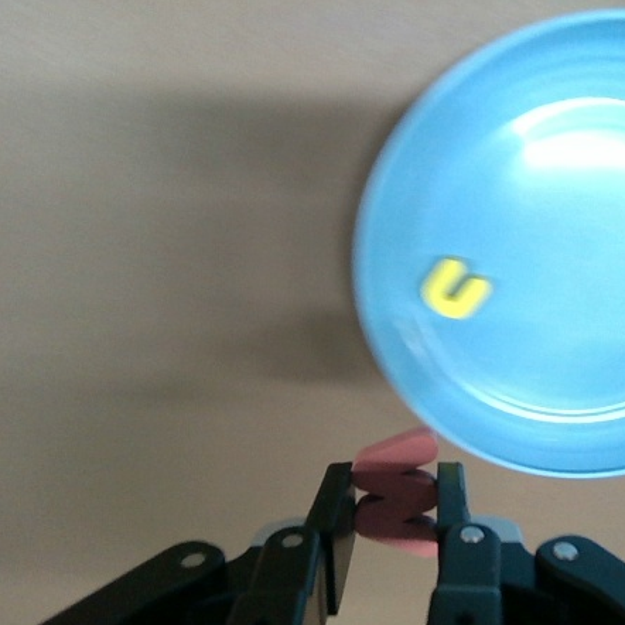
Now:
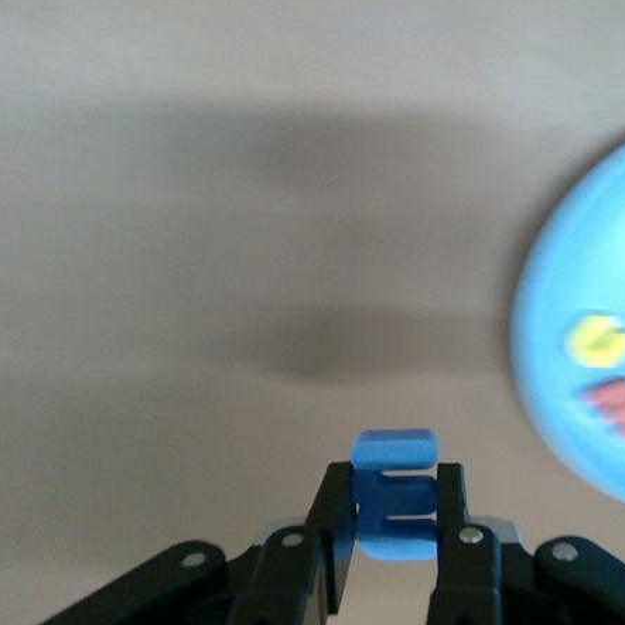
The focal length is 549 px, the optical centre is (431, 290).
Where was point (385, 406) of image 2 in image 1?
[237, 360]
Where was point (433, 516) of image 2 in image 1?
moved
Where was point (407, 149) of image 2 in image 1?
[240, 77]
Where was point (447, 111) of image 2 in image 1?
[280, 34]
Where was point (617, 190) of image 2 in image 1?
[458, 121]
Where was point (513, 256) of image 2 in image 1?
[361, 197]
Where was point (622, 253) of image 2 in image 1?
[474, 194]
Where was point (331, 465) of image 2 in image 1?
on the gripper
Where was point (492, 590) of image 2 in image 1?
on the gripper
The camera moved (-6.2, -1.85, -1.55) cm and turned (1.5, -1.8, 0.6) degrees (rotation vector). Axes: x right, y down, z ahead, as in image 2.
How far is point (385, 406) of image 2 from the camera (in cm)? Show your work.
Same point in image 1: (237, 360)
Lens distortion: small
Corrected for the turn = (237, 360) rotated by (-1.5, 1.8, -0.6) degrees = (256, 376)
Disparity in x = 256 - 385 = -129 px
Pixels from centre = 256 - 431 = -175 px
Depth = (focal length * move right - pixels from centre * move ahead) / disparity = (549 * (-6.2) - (-175) * (-1.55)) / (-129) = (-3403.8 - 271.25) / (-129) = -3675.05 / (-129) = 28.5 cm
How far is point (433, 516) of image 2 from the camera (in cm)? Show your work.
Same point in image 1: it moved, so can't triangulate
Depth ~ 14.6 cm
